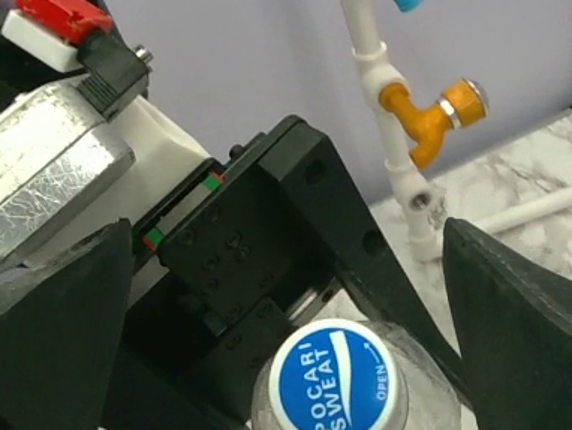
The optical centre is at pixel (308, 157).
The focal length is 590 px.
> To reach the orange tap, what x, y, z offset in cm should be added to the fingertip position? Axes are the camera's: x right, y down, z forward.
13.3, -6.1, 34.0
